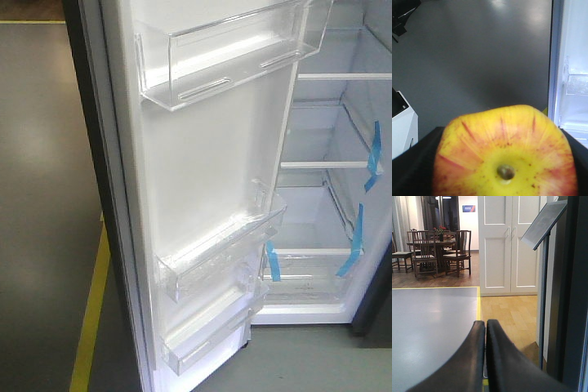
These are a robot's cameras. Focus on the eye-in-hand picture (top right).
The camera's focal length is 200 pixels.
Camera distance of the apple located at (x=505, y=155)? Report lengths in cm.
8.5 cm, roughly.
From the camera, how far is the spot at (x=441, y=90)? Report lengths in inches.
Roughly 67.4 in.
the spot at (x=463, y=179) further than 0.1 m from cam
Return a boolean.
false
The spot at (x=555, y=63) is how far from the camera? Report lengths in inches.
About 22.9 in from the camera.
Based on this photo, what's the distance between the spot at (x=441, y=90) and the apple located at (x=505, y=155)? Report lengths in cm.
Somewhere around 168.2 cm.
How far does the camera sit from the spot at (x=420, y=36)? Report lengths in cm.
The camera is 243.3 cm from the spot at (x=420, y=36).
